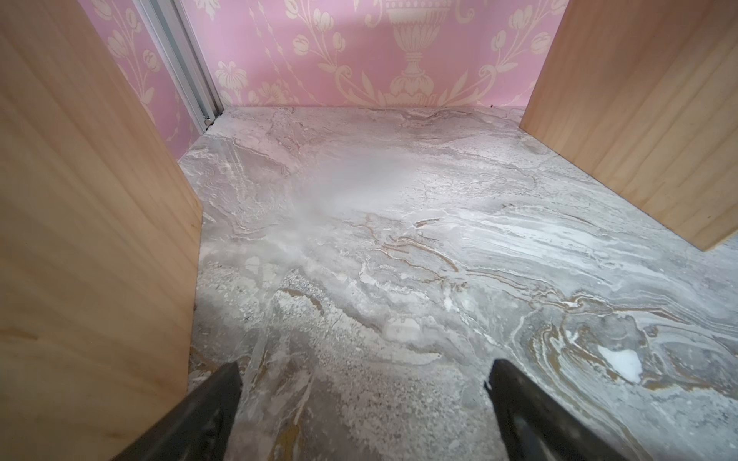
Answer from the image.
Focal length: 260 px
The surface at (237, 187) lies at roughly 0.262 m from the camera.
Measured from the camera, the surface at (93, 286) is 0.105 m away.
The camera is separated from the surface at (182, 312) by 0.165 m.
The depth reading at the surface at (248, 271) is 0.199 m.
